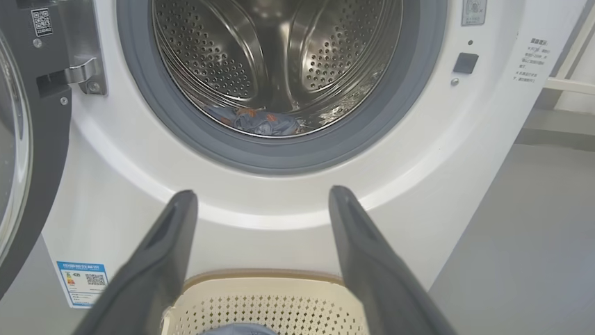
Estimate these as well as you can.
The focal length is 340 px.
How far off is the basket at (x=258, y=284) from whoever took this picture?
515 mm
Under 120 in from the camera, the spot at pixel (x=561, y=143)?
yes
